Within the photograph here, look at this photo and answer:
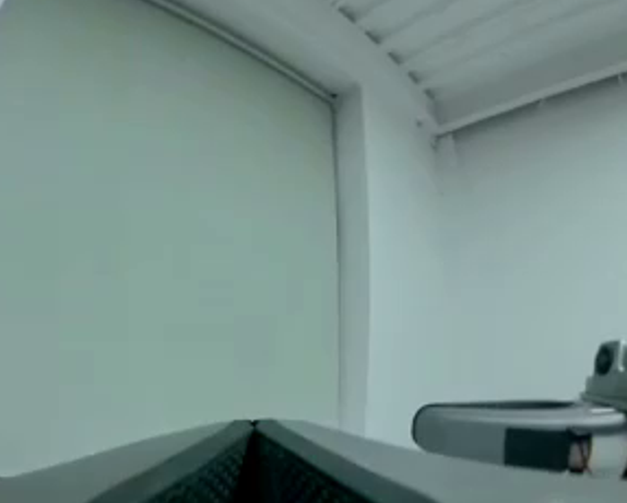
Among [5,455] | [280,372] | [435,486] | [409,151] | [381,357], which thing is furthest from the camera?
[409,151]

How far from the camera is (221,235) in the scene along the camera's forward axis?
121.2 cm

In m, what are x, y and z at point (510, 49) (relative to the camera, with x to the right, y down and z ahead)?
(1.313, -1.268, 1.853)

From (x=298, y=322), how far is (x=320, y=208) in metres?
0.564

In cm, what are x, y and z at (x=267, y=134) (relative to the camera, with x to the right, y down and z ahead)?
(-19.9, -54.1, 146.0)

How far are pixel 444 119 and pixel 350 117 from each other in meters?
0.960

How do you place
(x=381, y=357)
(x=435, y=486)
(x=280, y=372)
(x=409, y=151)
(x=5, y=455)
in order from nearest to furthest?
(x=435, y=486) → (x=5, y=455) → (x=280, y=372) → (x=381, y=357) → (x=409, y=151)

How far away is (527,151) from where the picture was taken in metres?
2.107

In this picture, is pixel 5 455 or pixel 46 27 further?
pixel 46 27

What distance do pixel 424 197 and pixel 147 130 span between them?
1.690m

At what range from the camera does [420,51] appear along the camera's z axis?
1933 mm

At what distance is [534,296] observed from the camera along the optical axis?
1944 mm

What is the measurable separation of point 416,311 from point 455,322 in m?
0.566

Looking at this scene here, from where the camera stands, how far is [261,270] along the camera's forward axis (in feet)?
4.308

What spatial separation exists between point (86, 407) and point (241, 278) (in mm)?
714

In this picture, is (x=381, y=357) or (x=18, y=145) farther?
(x=381, y=357)

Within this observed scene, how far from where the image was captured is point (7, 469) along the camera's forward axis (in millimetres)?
600

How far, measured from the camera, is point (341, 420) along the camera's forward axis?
1442 millimetres

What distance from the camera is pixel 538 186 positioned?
6.694 ft

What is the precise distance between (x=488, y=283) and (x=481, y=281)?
0.147ft

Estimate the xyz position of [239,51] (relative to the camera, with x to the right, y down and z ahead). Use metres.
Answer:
(-0.326, -0.979, 1.427)

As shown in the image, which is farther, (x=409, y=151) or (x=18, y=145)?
(x=409, y=151)

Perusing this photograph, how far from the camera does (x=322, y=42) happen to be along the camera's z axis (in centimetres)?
151.6
